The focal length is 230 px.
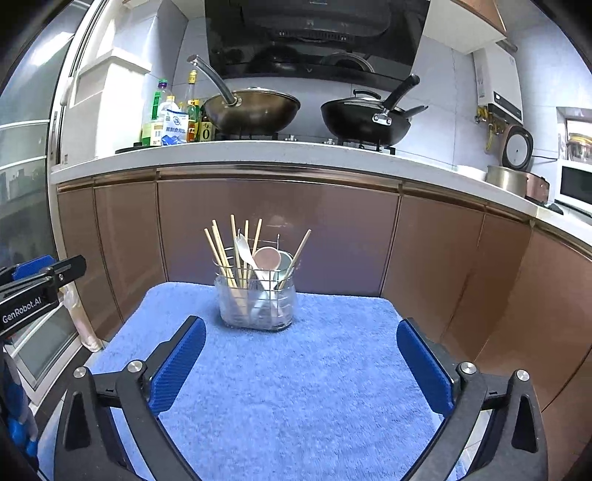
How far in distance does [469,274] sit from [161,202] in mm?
852

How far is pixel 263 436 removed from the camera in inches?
8.32

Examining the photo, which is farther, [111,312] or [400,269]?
[111,312]

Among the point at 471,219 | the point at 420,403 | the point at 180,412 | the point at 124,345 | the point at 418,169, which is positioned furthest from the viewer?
the point at 471,219

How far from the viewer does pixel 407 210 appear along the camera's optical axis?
471 millimetres

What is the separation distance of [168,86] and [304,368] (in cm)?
125.9

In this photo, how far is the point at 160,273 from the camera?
524mm

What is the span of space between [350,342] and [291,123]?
894 mm

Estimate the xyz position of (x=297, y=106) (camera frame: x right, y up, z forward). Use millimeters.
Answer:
(-13, 461, 614)

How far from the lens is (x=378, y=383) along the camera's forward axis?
0.299 meters

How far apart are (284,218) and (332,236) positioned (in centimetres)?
11.0

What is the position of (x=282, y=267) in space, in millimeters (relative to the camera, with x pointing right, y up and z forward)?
(-32, -26, 395)

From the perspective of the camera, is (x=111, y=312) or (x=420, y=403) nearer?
(x=420, y=403)

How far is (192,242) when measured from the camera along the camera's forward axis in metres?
0.494

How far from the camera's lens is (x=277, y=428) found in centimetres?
22.5

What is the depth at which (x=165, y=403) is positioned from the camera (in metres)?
0.060

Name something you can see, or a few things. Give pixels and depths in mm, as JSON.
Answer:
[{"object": "brown cabinets", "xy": [278, 222], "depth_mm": 479}, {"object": "chopsticks", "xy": [222, 255], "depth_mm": 386}, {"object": "holder", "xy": [256, 303], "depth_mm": 388}, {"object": "spoons", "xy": [265, 259], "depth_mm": 384}, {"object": "blue towel", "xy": [296, 389], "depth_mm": 290}]

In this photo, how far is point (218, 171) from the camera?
43.3cm
